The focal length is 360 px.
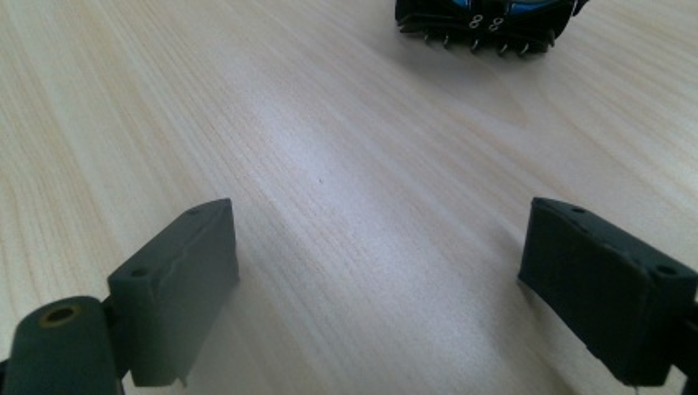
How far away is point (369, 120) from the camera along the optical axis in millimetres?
128

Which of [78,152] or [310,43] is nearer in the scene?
[78,152]

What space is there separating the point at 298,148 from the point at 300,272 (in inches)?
1.71

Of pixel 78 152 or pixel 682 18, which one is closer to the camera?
pixel 78 152

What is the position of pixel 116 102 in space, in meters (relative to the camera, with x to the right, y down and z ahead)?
(-0.088, -0.036, 0.134)

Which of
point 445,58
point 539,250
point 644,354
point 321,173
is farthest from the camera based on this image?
point 445,58

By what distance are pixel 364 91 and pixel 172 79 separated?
2.98 inches

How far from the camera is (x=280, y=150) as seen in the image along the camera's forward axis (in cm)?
12.2

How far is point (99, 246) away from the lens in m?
0.11

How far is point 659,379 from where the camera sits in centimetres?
6.1

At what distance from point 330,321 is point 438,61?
0.11 metres

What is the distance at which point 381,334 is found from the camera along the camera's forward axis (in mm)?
94

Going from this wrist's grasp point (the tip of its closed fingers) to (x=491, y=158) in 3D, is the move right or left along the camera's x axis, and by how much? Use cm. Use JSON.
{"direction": "right", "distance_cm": 3.9}

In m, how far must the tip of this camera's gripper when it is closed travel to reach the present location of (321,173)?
0.02

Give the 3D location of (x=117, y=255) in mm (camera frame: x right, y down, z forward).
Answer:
(-68, 17, 105)

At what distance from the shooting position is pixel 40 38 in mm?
152

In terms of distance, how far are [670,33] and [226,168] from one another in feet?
0.61

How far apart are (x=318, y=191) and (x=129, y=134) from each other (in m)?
0.07

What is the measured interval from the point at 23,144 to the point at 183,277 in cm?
10.8

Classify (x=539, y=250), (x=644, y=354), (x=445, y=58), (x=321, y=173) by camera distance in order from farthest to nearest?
(x=445, y=58) > (x=321, y=173) > (x=539, y=250) > (x=644, y=354)

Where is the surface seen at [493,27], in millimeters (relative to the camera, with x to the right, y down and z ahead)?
(52, -61, 128)

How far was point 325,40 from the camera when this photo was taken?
0.489 ft

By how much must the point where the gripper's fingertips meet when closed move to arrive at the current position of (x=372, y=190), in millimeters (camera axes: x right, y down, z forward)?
(-1, -9, 2)

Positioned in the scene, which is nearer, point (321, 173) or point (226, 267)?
point (226, 267)

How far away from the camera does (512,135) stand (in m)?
0.12

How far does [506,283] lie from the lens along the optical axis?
0.328ft

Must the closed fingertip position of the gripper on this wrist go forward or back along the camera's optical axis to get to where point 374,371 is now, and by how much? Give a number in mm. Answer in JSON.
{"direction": "back", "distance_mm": 22}
